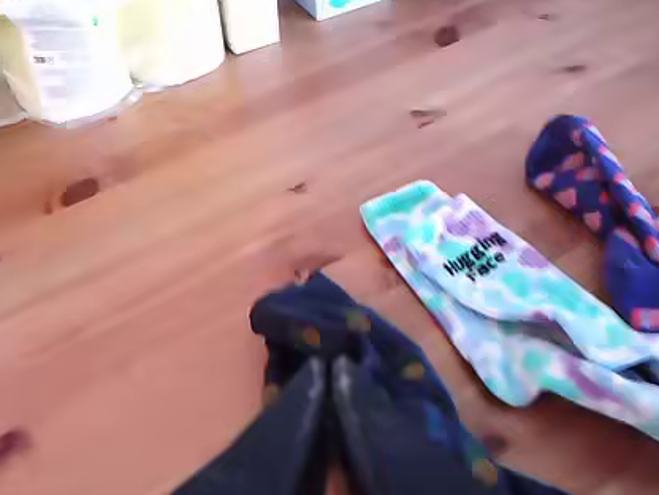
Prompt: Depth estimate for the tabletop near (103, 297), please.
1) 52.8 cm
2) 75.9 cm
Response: 1) 52.8 cm

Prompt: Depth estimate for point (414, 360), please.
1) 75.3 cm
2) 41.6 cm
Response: 2) 41.6 cm

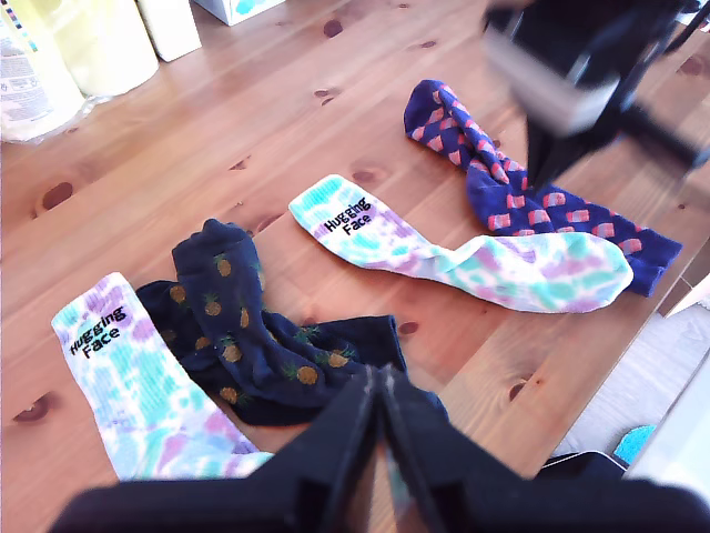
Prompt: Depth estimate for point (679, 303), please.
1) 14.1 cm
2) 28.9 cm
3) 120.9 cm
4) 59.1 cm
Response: 3) 120.9 cm

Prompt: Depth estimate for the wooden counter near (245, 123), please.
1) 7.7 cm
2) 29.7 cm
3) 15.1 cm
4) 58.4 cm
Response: 4) 58.4 cm

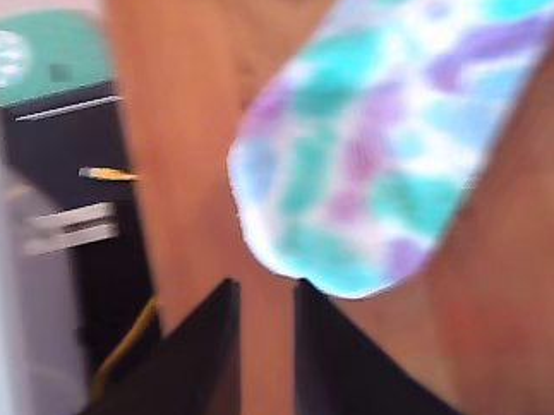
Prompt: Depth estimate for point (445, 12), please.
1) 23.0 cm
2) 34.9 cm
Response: 1) 23.0 cm

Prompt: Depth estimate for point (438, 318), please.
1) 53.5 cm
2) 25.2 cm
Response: 2) 25.2 cm

